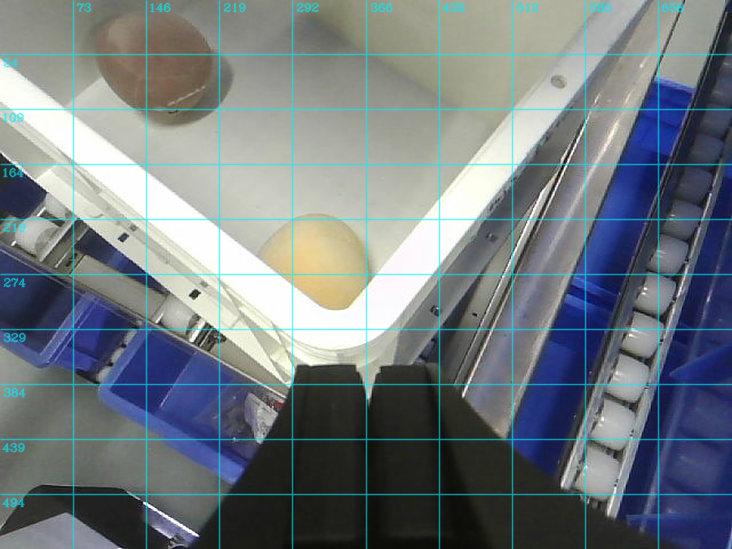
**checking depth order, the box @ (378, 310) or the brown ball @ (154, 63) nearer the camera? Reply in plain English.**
It looks like the box is nearer.

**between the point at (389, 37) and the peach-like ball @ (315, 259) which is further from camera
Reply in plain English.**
I'd go with the point at (389, 37).

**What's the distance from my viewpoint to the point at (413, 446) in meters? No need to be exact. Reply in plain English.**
It's roughly 0.09m from the lens.

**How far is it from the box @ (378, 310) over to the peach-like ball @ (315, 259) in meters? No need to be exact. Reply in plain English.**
It comes to 0.17m.

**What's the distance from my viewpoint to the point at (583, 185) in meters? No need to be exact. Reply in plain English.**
It's 0.43m away.

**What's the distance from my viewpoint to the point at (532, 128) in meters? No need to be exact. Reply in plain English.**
I'd say 0.22m.

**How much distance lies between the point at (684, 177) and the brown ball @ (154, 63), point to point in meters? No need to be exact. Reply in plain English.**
Approximately 0.42m.

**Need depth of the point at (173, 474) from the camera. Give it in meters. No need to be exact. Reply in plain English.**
Around 1.09m.

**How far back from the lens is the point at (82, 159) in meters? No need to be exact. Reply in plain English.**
About 0.22m.

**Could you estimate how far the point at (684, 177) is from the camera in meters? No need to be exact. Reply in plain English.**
The point at (684, 177) sits about 0.46m away.

